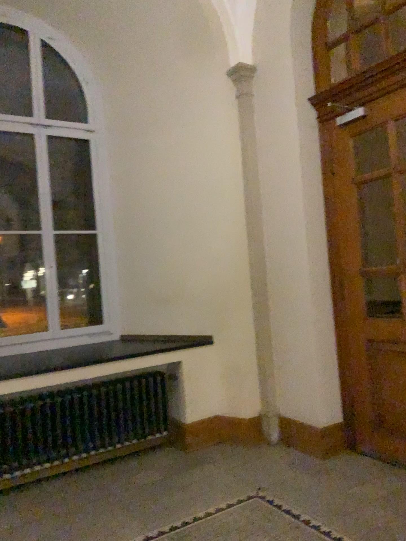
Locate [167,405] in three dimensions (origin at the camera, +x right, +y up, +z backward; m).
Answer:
(-0.31, -1.24, -3.97)

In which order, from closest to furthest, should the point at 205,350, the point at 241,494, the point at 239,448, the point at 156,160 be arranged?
the point at 241,494 < the point at 239,448 < the point at 205,350 < the point at 156,160

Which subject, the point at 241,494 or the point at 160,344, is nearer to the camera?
the point at 241,494

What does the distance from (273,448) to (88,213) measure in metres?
2.85

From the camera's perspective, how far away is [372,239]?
3.44 metres

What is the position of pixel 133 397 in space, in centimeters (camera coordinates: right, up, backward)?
(-57, -111, -378)

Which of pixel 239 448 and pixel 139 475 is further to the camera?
pixel 239 448

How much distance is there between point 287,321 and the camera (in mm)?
3826

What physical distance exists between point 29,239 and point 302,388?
9.34ft

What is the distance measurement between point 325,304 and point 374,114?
4.91ft

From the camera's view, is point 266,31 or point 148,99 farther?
point 148,99

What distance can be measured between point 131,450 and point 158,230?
78.8 inches

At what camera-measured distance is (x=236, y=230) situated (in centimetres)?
397

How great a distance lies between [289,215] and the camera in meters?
3.73

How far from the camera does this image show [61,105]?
15.1ft

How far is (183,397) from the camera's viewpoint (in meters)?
3.97

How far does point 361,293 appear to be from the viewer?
3479 mm

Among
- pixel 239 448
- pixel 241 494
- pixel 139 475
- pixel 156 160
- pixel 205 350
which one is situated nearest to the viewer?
pixel 241 494

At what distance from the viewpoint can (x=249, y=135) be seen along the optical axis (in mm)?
4047

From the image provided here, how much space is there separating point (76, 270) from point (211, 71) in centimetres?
230

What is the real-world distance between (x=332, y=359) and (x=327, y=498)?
1117 mm

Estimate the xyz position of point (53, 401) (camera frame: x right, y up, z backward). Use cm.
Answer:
(-113, -104, -344)

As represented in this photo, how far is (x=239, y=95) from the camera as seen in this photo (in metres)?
4.03
